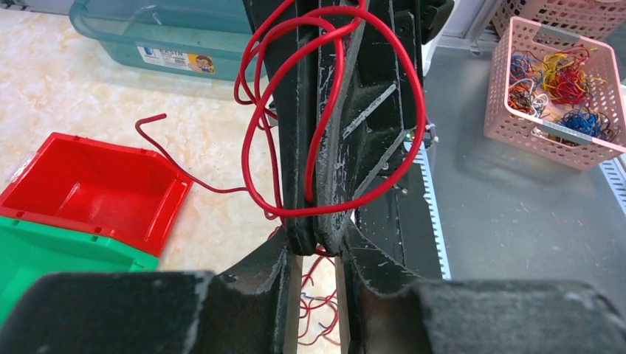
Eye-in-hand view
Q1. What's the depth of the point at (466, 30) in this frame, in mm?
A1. 746 mm

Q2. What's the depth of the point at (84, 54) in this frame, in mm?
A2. 592 mm

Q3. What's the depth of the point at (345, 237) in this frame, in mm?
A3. 108 mm

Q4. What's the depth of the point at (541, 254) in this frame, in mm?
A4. 489 mm

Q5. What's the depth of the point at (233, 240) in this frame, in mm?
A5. 449 mm

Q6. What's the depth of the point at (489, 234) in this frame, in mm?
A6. 497 mm

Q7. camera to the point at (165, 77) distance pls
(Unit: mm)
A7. 587 mm

